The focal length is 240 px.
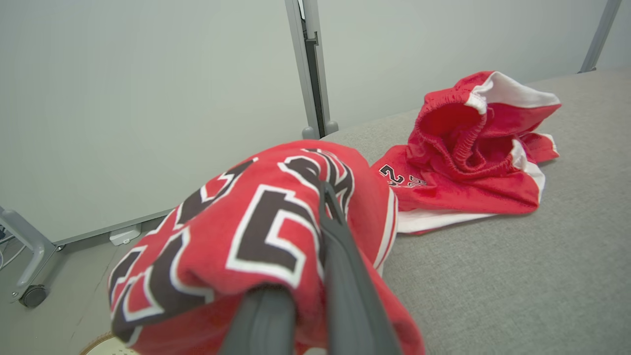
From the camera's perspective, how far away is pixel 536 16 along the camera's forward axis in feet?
2.327

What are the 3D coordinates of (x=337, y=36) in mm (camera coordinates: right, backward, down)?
(64, -633, -371)

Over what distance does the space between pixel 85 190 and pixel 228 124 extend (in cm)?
47.6

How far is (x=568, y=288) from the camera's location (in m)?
0.179

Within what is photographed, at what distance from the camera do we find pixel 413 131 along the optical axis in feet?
1.017

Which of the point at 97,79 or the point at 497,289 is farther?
the point at 97,79

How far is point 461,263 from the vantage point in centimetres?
21.4

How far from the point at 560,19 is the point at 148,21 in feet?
3.977

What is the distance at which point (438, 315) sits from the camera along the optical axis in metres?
0.192

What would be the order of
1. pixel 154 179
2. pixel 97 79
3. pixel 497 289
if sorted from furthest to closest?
pixel 154 179 > pixel 97 79 > pixel 497 289

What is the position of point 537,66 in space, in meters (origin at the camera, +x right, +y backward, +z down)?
(0.807, -0.821, -0.394)

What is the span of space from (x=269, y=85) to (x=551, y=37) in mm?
961

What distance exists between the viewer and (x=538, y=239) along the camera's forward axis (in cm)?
21.2

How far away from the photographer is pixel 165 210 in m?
0.798

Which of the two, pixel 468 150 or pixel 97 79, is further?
pixel 97 79

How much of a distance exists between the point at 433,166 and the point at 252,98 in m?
0.542

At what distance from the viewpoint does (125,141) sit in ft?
2.130
